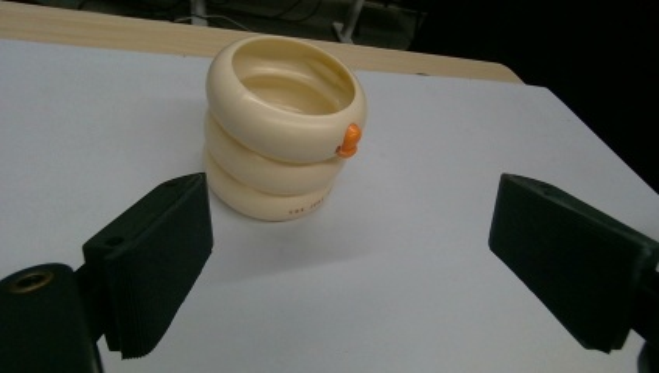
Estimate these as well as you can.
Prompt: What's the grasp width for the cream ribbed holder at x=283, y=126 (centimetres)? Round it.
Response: Roughly 10 cm.

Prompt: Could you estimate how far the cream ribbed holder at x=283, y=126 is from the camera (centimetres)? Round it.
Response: Around 18 cm.

